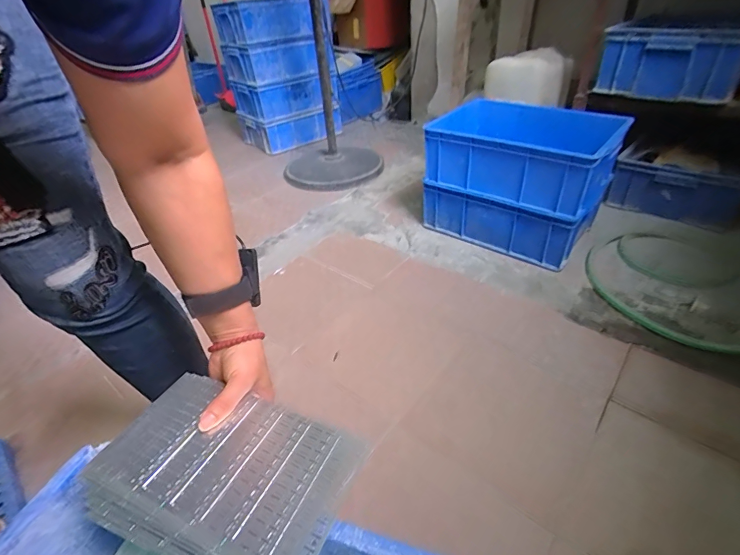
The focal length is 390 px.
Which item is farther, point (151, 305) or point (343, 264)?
point (343, 264)

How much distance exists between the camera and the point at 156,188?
0.34 meters

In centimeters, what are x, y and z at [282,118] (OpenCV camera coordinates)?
(-46.5, -84.8, 207.6)

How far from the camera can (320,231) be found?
1.44 metres

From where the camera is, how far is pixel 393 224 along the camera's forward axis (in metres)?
1.39

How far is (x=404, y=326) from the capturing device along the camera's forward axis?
983mm

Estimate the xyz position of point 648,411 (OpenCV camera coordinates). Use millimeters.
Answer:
(544, 261, 758)

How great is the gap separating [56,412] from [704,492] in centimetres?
125.7

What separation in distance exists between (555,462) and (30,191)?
835 mm

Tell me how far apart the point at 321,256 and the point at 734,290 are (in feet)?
3.78

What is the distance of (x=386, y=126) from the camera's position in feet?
7.95

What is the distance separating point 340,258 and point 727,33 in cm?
120.1

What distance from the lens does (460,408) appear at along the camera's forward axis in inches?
31.19

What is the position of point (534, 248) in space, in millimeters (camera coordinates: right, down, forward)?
(474, -85, 1121)

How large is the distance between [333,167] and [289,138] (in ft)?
1.63

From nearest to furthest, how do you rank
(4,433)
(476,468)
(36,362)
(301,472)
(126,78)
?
(126,78) < (301,472) < (476,468) < (4,433) < (36,362)

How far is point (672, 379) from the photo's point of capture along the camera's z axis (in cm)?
81.1

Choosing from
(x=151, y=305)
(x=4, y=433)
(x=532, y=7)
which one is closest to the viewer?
(x=151, y=305)

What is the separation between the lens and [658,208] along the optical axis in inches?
51.84

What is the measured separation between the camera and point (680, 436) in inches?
28.19

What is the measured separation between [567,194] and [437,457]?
71.8 centimetres

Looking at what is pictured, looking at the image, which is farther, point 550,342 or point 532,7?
point 532,7

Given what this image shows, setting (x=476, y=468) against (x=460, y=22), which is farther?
(x=460, y=22)
